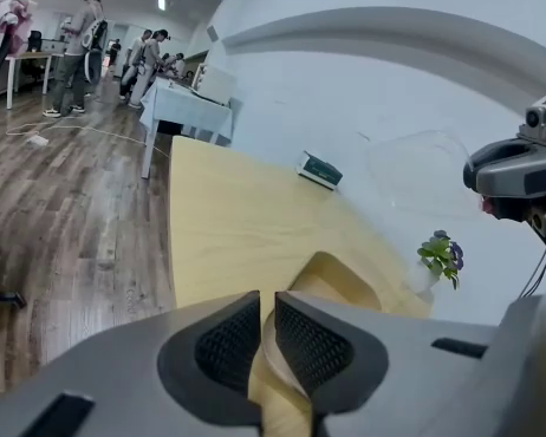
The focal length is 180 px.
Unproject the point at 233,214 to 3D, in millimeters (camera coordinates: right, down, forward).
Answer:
(-61, -6, 270)

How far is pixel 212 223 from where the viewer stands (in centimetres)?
23.2

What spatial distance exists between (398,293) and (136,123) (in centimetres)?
311.0

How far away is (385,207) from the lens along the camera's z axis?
568 millimetres

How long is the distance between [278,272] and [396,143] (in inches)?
24.38

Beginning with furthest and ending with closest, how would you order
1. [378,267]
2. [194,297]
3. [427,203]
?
1. [427,203]
2. [378,267]
3. [194,297]

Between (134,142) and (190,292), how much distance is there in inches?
88.10

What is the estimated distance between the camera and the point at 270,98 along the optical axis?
105.0 centimetres

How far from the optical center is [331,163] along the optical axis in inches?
28.67

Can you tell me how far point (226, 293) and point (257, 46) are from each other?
6.369 ft

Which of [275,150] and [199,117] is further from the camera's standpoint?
[199,117]

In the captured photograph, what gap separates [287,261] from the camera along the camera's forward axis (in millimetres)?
248

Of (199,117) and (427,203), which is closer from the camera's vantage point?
(427,203)

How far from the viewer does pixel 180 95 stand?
0.985 meters

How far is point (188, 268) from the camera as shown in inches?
6.57

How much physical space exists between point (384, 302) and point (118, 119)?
10.429 ft

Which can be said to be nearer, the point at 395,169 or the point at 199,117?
the point at 395,169

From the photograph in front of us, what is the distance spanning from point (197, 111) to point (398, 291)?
1498mm

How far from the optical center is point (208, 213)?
244 millimetres

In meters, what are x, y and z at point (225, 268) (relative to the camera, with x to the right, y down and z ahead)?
(-0.052, 0.056, 0.190)

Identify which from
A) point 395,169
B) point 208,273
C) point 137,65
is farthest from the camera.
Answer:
point 137,65

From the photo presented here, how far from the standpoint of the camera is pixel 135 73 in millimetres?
2024

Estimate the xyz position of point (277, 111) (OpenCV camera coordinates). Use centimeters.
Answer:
(3.0, -66.4, 99.5)
